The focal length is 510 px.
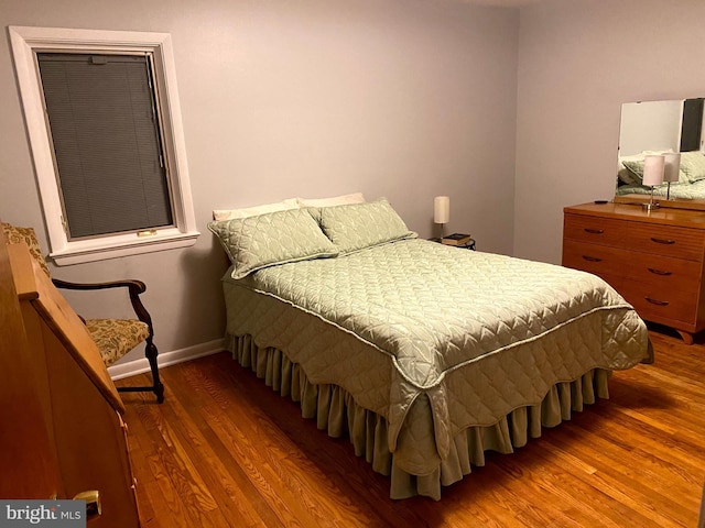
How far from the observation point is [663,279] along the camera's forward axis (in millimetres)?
3297

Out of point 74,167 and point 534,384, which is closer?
point 534,384

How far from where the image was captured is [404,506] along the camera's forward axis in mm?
1957

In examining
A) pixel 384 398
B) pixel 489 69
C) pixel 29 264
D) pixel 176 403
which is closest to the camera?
pixel 29 264

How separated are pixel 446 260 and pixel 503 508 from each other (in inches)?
55.0

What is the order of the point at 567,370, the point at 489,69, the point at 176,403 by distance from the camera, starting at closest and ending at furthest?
the point at 567,370
the point at 176,403
the point at 489,69

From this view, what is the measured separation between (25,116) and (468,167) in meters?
3.23

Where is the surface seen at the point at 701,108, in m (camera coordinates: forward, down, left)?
(3.37, -1.02, -2.29)

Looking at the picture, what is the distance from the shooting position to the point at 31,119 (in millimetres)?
2648

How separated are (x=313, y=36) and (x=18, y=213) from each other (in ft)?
6.85

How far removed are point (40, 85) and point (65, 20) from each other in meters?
0.36

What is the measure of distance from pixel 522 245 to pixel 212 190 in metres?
2.99

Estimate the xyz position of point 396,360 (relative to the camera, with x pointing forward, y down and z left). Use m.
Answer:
(1.91, 0.36, -0.16)

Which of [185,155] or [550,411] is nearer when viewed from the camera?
[550,411]

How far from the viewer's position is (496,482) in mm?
2078

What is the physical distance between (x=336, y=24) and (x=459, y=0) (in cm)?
117

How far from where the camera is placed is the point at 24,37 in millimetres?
2570

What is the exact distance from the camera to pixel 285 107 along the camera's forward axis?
11.2ft

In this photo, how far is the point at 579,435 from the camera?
237cm

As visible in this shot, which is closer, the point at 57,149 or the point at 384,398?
the point at 384,398

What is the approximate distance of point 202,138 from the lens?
315 centimetres

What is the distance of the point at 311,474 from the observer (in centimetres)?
217

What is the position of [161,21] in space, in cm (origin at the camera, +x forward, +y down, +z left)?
(291, -138, 109)
